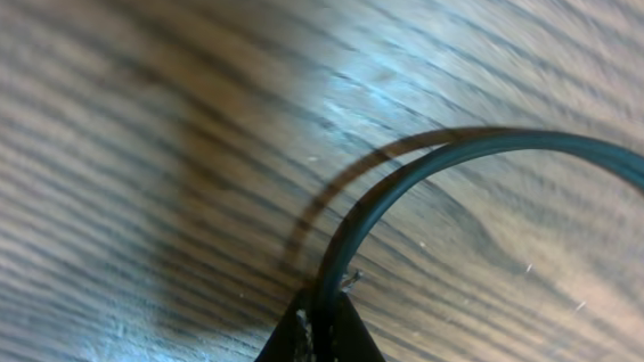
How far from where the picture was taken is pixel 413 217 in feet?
0.315

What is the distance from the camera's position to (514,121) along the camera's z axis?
0.095 m

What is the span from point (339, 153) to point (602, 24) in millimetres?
75

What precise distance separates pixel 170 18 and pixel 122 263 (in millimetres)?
57

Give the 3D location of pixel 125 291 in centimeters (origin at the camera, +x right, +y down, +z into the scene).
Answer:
(-4.7, 2.7, 8.9)

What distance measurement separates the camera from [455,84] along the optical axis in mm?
90

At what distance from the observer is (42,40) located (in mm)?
75

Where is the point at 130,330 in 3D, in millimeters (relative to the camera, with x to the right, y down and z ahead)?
(-47, 37, 92)

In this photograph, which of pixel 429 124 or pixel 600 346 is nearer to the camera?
pixel 429 124

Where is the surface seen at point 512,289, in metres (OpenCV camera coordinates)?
(0.055, 0.031, 0.106)

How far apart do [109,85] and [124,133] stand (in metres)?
0.010

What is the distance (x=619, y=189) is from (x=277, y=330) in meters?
0.103

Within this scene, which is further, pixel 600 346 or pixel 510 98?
pixel 600 346

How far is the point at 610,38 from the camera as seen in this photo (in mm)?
94

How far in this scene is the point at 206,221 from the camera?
89 mm

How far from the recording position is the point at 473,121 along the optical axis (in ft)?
0.306

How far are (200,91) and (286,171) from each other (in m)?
0.026

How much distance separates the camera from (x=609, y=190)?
10.4cm

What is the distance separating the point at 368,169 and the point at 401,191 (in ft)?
0.034

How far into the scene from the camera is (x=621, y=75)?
3.81 inches
